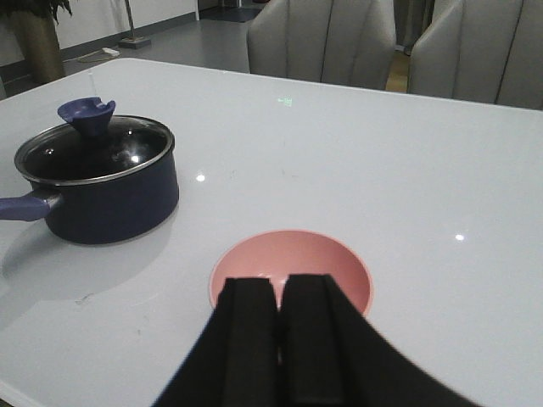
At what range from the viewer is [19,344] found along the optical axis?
0.367 metres

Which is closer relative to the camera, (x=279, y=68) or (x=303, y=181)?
(x=303, y=181)

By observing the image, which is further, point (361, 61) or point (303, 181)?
point (361, 61)

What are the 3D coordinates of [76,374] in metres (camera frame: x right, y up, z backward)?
(-0.156, -0.147, -0.342)

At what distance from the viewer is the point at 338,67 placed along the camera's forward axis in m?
1.378

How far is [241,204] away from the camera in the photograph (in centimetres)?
54.0

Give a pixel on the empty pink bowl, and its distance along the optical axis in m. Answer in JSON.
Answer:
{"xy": [293, 264], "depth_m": 0.404}

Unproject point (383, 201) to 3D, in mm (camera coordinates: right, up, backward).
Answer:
(149, -10, -543)

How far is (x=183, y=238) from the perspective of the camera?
0.484 meters

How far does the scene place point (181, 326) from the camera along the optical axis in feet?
1.247

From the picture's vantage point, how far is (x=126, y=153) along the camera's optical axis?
472 millimetres

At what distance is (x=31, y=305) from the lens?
40.5 centimetres

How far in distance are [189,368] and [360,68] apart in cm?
133.4

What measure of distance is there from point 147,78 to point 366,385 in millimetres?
1016

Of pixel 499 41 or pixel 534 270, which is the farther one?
pixel 499 41

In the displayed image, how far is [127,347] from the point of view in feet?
1.190

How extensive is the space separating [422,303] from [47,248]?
0.404m

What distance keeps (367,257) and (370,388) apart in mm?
397
